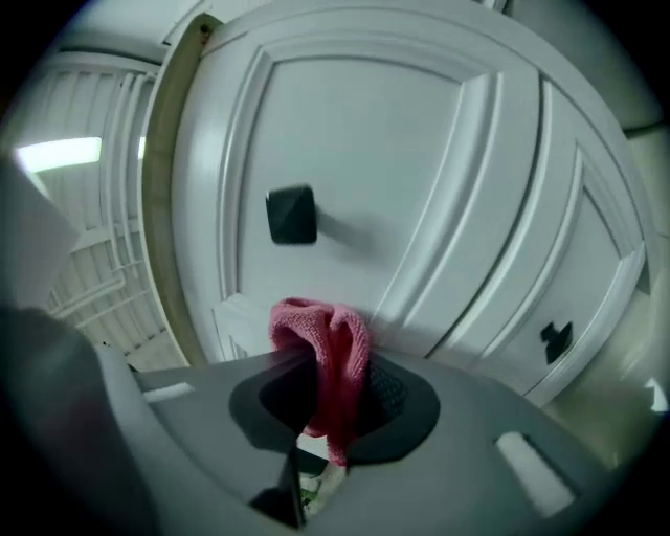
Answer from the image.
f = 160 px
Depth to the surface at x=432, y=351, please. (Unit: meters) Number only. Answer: 0.092
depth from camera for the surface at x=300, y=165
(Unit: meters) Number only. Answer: 0.084
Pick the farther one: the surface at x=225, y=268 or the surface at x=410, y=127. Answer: surface at x=225, y=268
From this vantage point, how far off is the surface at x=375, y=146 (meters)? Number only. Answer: 0.071
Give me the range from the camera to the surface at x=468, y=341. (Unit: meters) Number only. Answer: 0.079
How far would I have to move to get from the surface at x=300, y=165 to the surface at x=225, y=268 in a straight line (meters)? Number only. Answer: 0.105
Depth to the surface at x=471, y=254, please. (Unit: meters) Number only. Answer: 0.068
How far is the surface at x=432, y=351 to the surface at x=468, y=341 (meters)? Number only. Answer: 0.025
